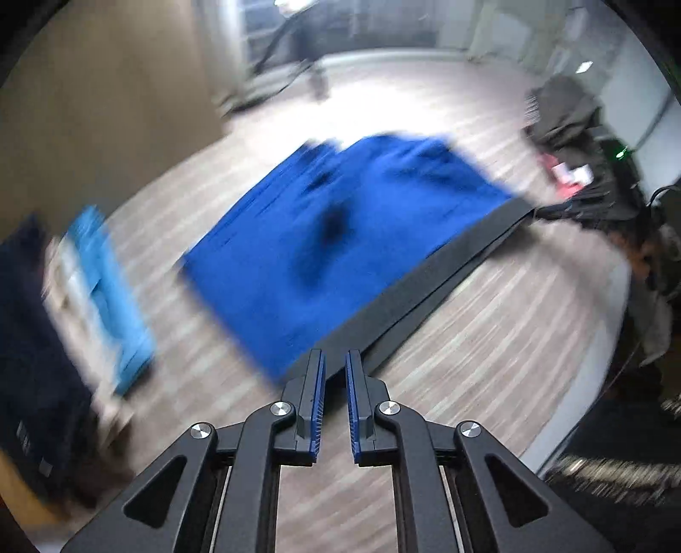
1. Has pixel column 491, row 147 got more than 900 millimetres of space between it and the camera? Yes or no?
no
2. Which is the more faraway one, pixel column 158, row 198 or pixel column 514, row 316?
pixel column 158, row 198
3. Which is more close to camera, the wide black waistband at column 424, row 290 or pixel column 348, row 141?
the wide black waistband at column 424, row 290
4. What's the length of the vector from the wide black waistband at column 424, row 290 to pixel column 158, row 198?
378 millimetres
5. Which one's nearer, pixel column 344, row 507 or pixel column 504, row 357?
pixel column 344, row 507
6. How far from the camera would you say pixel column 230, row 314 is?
240 millimetres
